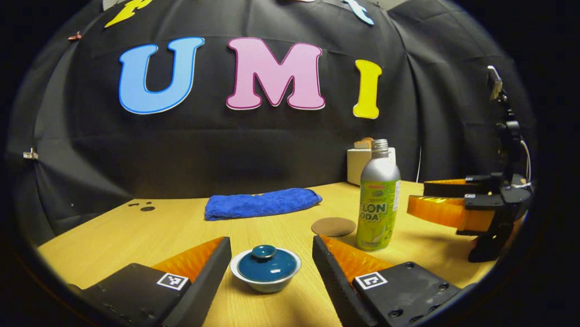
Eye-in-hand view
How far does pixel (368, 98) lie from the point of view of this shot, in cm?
Pixel (368, 98) sits about 66.2 centimetres away.
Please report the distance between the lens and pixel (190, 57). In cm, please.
Somewhere near 45.0 centimetres.
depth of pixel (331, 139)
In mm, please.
671 millimetres or so.
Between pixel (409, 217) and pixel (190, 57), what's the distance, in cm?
Best guess: 84.7 centimetres.
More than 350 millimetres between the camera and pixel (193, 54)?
yes
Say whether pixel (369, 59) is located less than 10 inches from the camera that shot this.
no
